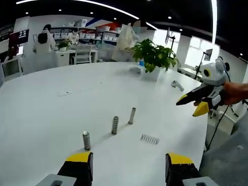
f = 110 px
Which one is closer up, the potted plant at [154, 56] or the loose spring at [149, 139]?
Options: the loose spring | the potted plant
the loose spring
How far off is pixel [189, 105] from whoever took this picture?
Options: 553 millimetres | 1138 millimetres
553 millimetres
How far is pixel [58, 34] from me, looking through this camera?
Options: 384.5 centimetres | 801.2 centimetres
384.5 centimetres
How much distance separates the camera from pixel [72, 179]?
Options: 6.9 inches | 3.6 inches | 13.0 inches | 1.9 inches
1.9 inches
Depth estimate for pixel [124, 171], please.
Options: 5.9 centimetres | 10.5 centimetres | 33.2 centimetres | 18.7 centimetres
18.7 centimetres
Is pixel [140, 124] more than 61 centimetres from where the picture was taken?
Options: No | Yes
No
